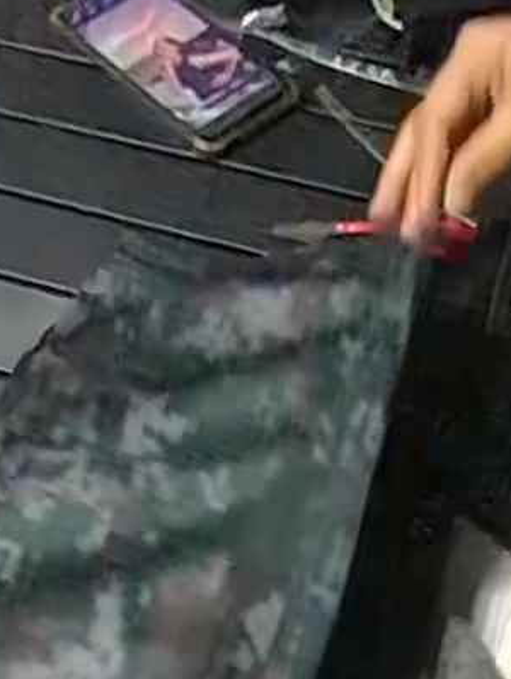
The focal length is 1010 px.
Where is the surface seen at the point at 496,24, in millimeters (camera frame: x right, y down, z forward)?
(104, -136, 445)

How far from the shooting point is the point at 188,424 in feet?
1.452

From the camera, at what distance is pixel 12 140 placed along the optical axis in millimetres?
636

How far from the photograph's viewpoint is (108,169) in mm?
622

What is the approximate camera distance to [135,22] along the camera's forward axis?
0.671m

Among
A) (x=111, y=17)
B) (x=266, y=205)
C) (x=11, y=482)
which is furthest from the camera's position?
(x=111, y=17)

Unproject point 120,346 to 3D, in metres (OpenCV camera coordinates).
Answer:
(-0.066, 0.003, 0.493)

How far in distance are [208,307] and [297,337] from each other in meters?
0.054

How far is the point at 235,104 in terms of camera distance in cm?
63.0

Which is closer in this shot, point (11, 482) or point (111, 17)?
point (11, 482)

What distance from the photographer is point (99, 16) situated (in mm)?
682

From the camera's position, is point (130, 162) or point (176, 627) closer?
point (176, 627)

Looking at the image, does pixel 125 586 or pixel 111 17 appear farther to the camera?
pixel 111 17

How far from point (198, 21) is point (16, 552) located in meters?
0.402

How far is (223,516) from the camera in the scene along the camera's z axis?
1.349ft

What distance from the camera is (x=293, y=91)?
632 mm

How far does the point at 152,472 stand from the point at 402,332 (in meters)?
0.121

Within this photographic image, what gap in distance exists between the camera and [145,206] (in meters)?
0.607

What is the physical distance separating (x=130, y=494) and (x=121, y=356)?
3.26 inches

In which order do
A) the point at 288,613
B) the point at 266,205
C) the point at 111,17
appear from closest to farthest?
the point at 288,613 → the point at 266,205 → the point at 111,17

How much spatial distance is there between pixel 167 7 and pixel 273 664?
0.467m

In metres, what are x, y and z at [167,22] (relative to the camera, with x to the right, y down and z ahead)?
(-0.058, -0.207, 0.664)

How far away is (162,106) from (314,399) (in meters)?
0.276
